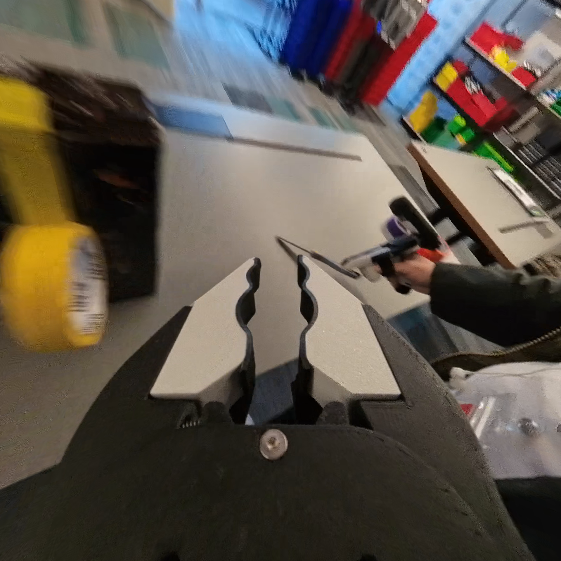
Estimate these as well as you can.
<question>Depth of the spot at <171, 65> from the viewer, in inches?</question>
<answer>82.2 in</answer>
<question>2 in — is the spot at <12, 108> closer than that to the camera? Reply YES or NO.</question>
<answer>NO</answer>
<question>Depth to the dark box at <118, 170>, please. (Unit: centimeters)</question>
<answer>17.2 cm</answer>
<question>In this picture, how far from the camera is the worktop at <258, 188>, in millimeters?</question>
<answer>588 mm</answer>
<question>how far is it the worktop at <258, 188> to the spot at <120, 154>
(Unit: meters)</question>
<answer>0.452 m</answer>
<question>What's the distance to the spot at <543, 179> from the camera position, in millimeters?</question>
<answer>2929 mm</answer>
